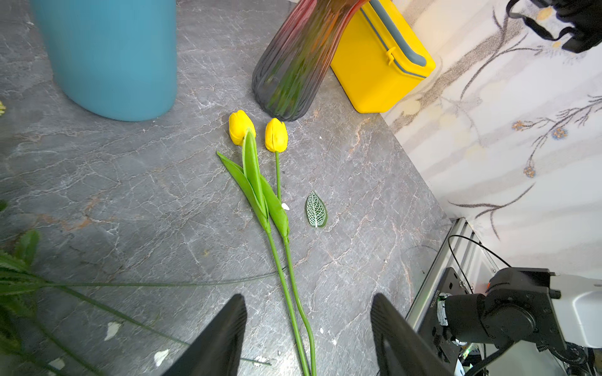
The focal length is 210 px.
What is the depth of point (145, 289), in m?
0.177
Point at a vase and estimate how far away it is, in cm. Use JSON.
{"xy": [289, 72], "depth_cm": 28.9}
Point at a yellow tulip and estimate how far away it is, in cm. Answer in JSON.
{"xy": [239, 120], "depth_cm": 26.9}
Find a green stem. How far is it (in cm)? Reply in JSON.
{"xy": [274, 252], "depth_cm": 24.3}
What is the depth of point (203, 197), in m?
0.234
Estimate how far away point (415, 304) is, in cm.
34.2
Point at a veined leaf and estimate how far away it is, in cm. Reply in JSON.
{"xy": [316, 212], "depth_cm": 31.0}
